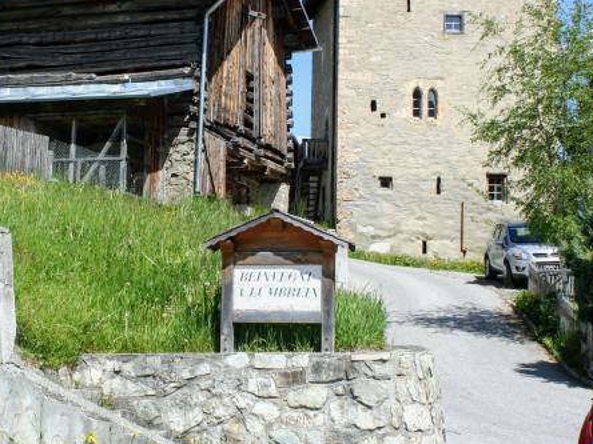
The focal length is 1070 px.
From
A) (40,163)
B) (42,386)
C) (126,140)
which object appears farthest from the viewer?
(126,140)

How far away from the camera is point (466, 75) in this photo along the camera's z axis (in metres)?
36.8

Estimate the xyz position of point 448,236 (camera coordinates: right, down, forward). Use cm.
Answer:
(509, 49, 3634)

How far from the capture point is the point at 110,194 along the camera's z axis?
653 inches

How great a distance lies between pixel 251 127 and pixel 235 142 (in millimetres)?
1870

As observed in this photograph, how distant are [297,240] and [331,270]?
43 centimetres

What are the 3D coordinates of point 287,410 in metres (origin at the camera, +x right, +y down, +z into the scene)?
(-0.08, 1.62, 9.18)

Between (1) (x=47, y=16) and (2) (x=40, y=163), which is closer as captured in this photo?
(2) (x=40, y=163)

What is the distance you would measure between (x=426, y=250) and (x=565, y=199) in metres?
14.1

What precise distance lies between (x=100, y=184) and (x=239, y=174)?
8.24 m

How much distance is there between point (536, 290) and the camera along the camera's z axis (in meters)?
23.8

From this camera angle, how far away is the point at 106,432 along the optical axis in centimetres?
826

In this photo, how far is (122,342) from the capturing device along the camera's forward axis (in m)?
9.63

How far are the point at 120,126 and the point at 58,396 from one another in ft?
45.8

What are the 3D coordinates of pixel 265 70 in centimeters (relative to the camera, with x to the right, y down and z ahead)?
(-84, -407, 2847)

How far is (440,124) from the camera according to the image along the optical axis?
36.6m

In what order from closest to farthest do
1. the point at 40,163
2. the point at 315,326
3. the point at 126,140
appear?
1. the point at 315,326
2. the point at 40,163
3. the point at 126,140

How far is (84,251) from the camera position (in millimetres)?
11179

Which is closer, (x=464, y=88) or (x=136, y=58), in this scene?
(x=136, y=58)

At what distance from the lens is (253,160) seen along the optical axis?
26.8 meters

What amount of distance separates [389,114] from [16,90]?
16340 millimetres

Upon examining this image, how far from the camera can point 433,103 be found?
36830mm

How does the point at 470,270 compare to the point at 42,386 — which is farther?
the point at 470,270
